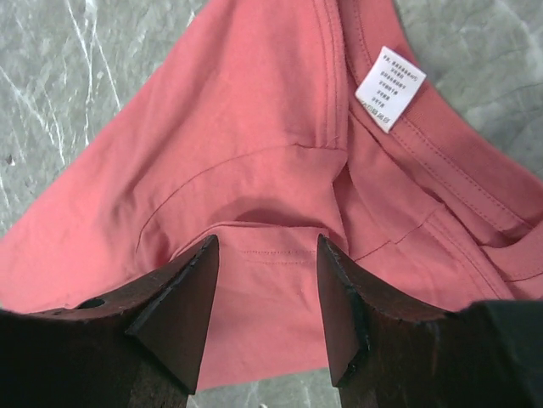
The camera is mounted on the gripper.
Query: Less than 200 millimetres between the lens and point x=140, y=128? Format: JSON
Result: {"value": false}
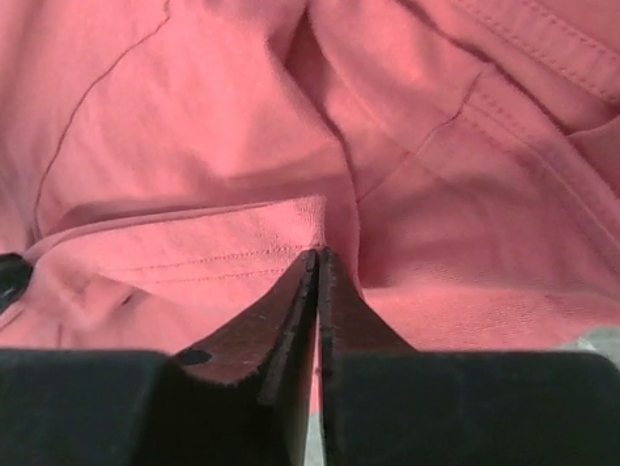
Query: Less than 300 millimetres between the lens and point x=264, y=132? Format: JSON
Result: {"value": true}
